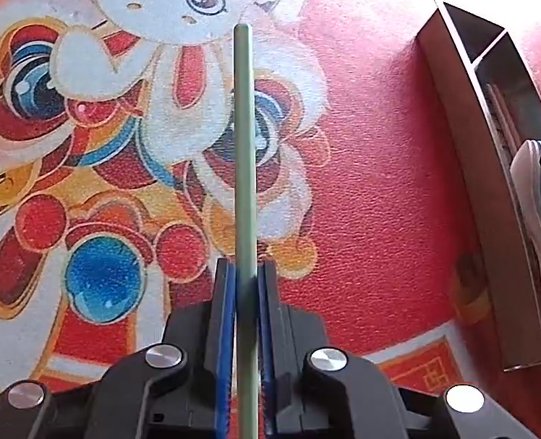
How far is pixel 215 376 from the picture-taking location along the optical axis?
8.0cm

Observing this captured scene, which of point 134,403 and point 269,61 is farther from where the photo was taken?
point 269,61

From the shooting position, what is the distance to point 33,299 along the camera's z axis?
0.17 m

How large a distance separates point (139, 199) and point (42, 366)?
88 millimetres

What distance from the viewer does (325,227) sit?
0.23 metres

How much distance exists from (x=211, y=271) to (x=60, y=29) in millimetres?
162

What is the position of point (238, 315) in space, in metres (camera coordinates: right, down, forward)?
(-0.009, 0.027, 0.121)

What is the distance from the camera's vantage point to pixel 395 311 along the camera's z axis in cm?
22.7

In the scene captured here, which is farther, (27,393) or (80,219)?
(80,219)

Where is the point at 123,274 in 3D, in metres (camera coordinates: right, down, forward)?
(-0.063, 0.025, 0.185)

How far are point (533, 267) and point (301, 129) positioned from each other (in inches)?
6.22

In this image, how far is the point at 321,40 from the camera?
0.29 meters

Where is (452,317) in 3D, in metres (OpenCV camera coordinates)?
(0.105, 0.059, 0.239)

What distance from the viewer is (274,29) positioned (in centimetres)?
27.7

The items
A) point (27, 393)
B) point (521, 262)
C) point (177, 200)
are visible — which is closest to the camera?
point (27, 393)

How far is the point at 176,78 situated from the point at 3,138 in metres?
0.10

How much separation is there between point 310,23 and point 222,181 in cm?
14.9

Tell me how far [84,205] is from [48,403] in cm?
13.7

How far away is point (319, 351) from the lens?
0.09m

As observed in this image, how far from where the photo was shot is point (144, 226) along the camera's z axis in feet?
0.65

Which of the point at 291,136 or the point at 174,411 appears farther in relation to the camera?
the point at 291,136

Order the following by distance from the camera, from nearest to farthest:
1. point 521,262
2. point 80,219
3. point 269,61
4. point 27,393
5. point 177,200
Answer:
1. point 27,393
2. point 80,219
3. point 177,200
4. point 521,262
5. point 269,61

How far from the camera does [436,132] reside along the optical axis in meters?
0.29
